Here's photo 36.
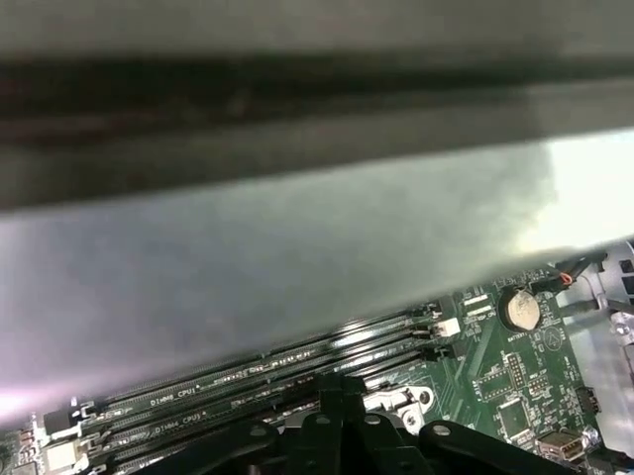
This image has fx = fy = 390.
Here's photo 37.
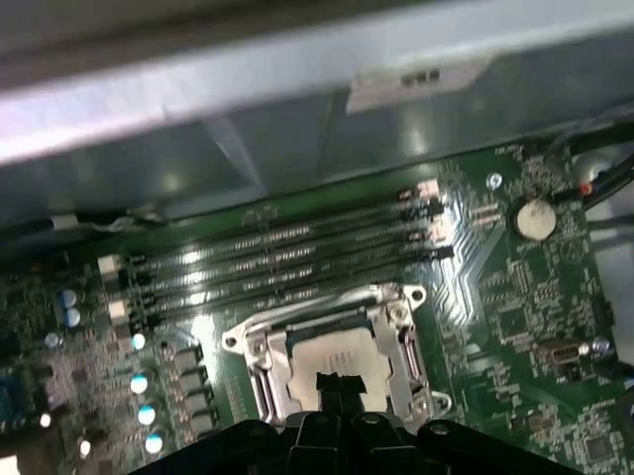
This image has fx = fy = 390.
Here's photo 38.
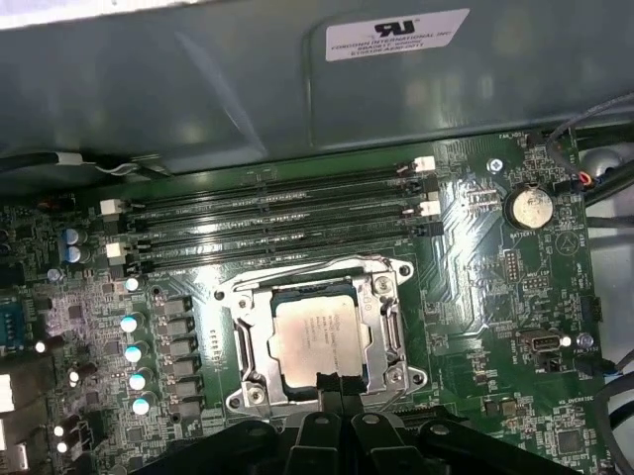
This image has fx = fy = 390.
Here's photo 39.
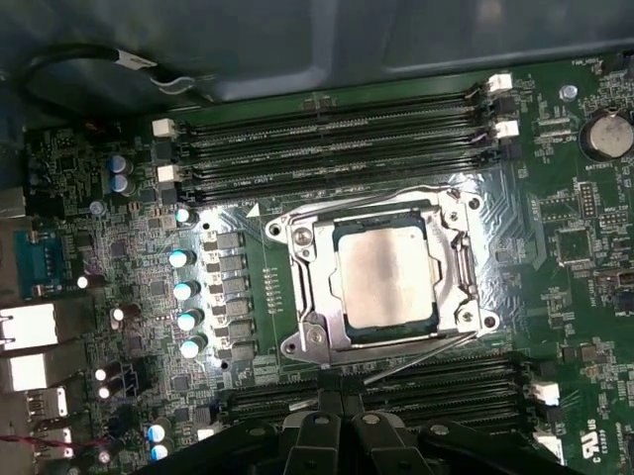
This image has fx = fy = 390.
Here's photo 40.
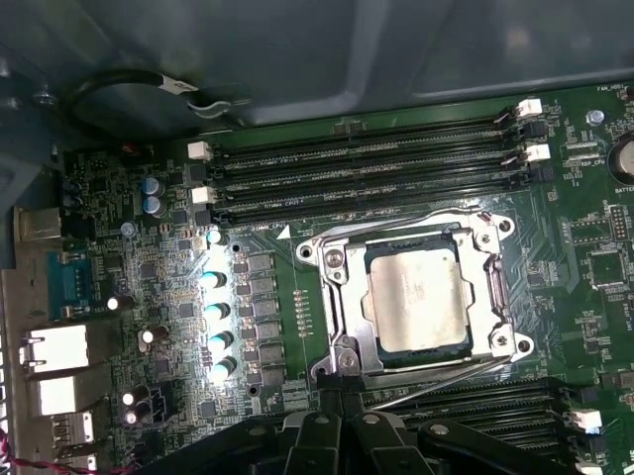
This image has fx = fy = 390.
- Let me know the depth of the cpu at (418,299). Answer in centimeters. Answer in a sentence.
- The image puts the cpu at (418,299) at a depth of 17.7 cm.
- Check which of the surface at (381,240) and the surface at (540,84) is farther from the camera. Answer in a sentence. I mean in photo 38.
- For the surface at (381,240) versus the surface at (540,84), the deeper object is the surface at (381,240).
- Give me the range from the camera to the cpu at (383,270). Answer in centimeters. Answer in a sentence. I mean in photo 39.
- Measured from the camera, the cpu at (383,270) is 18.0 cm away.
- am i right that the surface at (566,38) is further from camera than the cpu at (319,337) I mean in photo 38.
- no
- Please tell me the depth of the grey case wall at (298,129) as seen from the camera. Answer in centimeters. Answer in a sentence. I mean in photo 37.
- Measured from the camera, the grey case wall at (298,129) is 9.9 cm away.
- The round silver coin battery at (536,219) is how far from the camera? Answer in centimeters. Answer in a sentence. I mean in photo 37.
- The image puts the round silver coin battery at (536,219) at a depth of 19.6 cm.
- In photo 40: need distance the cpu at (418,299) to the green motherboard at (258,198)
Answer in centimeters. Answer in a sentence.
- The vector from the cpu at (418,299) to the green motherboard at (258,198) has a length of 8.8 cm.
